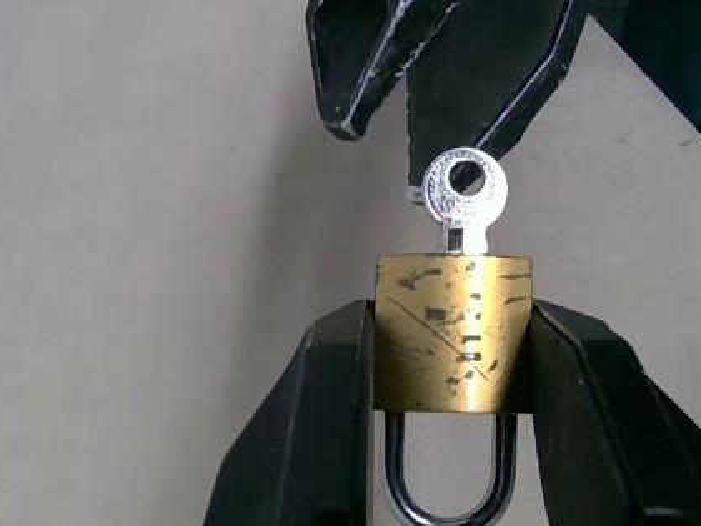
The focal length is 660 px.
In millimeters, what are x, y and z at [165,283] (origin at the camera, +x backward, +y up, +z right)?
(-216, -7, -59)

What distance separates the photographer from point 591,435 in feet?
0.228

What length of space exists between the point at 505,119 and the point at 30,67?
0.754 feet

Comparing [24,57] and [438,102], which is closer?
[438,102]

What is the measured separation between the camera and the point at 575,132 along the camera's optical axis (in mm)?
248

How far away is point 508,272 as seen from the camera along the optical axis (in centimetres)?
9.4

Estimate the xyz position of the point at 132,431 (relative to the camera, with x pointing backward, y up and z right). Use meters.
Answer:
(-0.191, -0.048, -0.062)

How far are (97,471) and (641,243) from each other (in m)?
0.185

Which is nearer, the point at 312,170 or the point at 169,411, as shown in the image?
the point at 169,411

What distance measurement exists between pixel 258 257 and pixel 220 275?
14 mm

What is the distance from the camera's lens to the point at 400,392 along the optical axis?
9.4 cm

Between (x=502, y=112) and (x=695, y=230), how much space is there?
0.162 meters

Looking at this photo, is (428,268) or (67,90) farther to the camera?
(67,90)

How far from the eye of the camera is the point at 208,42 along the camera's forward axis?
0.272 metres

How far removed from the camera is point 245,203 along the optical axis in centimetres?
23.2

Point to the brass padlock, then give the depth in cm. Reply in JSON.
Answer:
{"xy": [455, 335], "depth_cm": 9.2}

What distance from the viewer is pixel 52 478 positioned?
0.603 ft

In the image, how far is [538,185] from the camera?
235 millimetres
